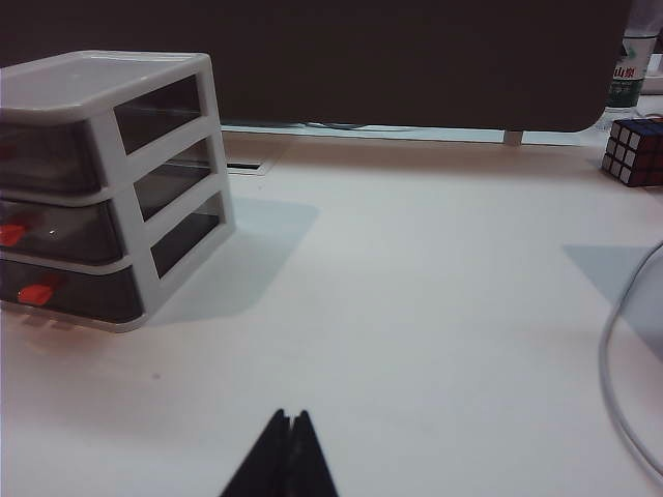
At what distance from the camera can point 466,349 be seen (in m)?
0.306

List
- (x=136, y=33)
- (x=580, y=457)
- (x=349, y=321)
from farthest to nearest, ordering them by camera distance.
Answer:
(x=136, y=33) > (x=349, y=321) > (x=580, y=457)

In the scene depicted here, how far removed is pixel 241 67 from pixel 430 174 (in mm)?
295

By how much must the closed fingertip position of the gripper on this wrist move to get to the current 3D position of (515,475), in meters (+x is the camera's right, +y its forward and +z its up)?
(0.096, 0.136, -0.075)

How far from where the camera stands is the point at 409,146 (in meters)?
0.632

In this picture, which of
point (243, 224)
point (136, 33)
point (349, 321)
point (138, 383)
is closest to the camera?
point (138, 383)

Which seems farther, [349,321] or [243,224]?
[243,224]

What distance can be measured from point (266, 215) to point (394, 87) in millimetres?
263

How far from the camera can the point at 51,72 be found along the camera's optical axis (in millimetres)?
329

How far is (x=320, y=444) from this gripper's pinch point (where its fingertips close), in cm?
16.7

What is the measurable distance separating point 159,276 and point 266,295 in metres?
0.082

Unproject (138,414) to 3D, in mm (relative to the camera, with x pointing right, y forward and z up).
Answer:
(-113, 268, -95)

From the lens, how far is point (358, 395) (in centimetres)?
27.6

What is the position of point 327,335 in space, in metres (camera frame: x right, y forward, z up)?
(-0.006, 0.320, -0.061)

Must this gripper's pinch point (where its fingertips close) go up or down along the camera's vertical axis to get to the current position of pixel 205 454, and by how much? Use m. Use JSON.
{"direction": "down", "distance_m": 0.070}

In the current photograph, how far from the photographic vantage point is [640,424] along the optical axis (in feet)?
0.836

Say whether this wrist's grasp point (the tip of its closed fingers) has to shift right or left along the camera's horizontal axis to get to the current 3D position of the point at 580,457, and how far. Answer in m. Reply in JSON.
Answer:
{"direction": "right", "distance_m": 0.132}

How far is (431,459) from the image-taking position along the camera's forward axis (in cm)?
24.0

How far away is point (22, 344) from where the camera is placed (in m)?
0.321

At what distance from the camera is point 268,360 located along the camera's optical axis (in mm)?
302

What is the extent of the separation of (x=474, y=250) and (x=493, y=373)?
14.3 cm

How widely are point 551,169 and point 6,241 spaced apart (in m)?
0.534

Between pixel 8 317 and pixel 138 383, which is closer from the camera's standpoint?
pixel 138 383

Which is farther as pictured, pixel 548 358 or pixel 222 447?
pixel 548 358

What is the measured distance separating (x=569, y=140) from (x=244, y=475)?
672 millimetres

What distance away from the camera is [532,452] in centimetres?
24.2

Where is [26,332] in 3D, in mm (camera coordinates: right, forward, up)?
(-217, 330, -60)
